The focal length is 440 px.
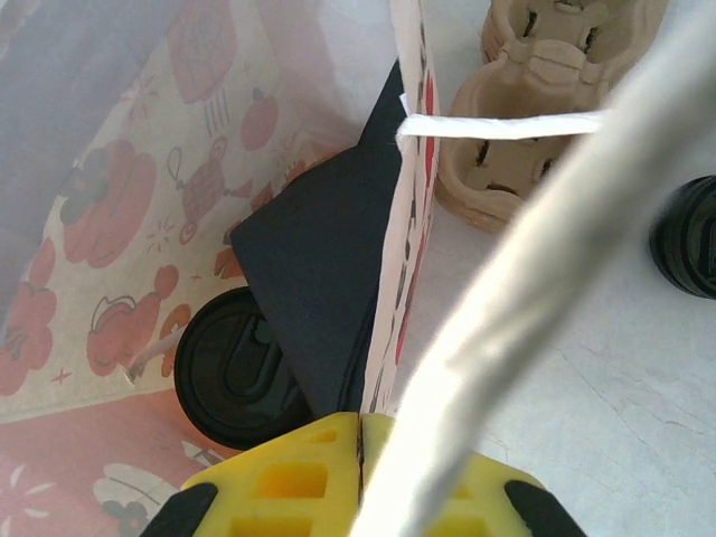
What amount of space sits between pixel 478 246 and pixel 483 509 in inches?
12.51

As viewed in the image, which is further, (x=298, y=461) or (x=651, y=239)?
(x=651, y=239)

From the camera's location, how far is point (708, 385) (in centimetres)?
32.7

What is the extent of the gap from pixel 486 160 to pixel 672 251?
0.469ft

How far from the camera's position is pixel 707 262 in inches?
12.28

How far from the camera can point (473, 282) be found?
0.36 m

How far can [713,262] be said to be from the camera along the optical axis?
314mm

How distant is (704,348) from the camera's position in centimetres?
33.0

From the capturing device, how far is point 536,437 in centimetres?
33.6

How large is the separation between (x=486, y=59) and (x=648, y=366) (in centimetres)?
26.4

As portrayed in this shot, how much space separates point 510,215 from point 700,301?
0.19 m

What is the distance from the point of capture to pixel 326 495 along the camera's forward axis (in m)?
0.06

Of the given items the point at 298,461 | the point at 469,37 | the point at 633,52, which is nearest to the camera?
the point at 298,461

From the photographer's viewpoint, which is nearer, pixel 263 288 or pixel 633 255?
pixel 263 288

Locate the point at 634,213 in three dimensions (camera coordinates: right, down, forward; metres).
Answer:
(0.225, -0.045, 0.348)

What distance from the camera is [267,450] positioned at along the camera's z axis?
0.240ft

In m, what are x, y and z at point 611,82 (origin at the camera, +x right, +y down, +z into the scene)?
(0.169, -0.123, 0.284)

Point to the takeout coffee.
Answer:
(235, 368)
